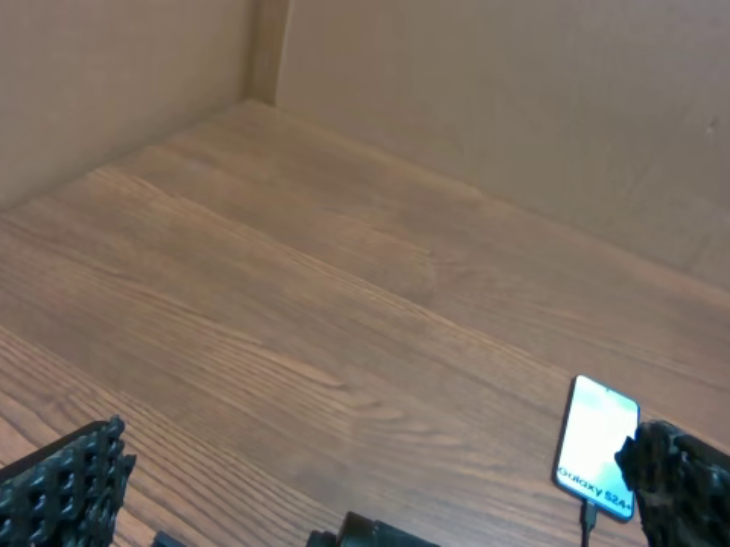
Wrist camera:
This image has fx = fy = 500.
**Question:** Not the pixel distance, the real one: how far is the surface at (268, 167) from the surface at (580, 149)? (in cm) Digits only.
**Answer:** 50.9

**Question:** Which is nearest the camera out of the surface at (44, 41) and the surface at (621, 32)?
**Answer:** surface at (44, 41)

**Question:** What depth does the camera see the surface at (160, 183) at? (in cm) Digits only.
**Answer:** 69.7

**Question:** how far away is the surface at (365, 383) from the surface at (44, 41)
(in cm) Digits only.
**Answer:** 53.5

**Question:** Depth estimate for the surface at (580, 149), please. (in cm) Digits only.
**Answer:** 81.0

